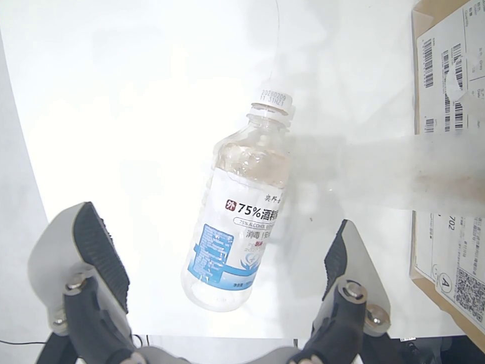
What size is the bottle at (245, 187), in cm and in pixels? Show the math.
Real size ≈ 17.3 cm
Edge pixels: (213, 310), (271, 90)
Apparent size = √((271 − 213)² + (310 − 90)²) = 228 px
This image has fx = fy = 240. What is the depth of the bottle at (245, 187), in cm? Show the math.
Depth = focal length × real size ÷ apparent size = 240 × 17.3 ÷ 228 = 18.2 cm
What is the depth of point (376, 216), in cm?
21.8
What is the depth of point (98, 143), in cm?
24.4
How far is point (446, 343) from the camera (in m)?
0.628
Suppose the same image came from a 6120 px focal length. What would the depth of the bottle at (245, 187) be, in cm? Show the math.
Depth = focal length × real size ÷ apparent size = 6120 × 17.3 ÷ 228 = 464.4 cm
